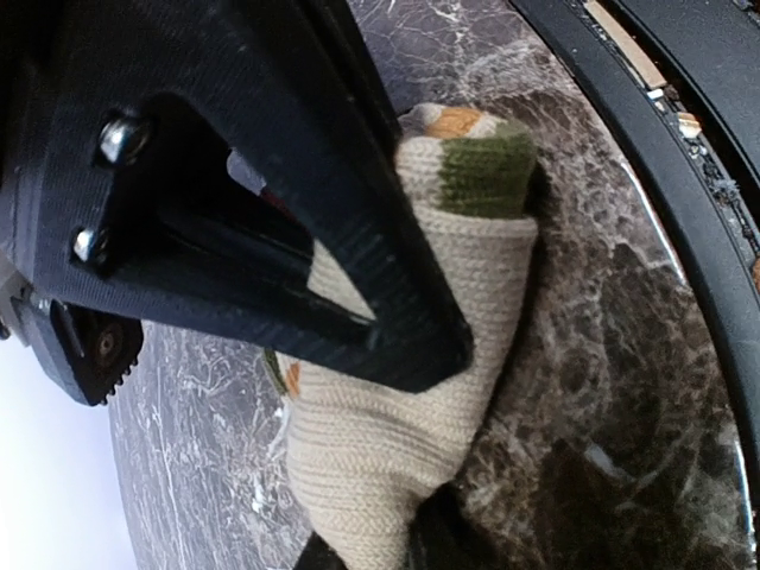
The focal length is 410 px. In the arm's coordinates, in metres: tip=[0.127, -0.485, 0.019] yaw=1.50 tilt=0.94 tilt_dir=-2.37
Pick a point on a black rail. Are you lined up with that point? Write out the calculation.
Black rail: pixel (701, 238)
Going straight down, the gripper lands at: (379, 502)
Error right in the image ~ 0.072 m
Error up in the image ~ 0.054 m
Image right, in the arm's axes = (cos(yaw), sin(yaw)) = (cos(1.50), sin(1.50)) = (0.071, 0.997)
Image up, in the arm's axes = (-sin(yaw), cos(yaw)) = (-0.997, 0.071)
Move = error right * image right + error up * image up = 0.072 * (0.071, 0.997) + 0.054 * (-0.997, 0.071) = (-0.049, 0.076) m
Goal = tip + move = (0.127, -0.485) + (-0.049, 0.076) = (0.078, -0.409) m
Length of the move = sqrt((-0.049)**2 + 0.076**2) = 0.090 m
Lined up (within 0.02 m)? 0.090 >= 0.02, so no
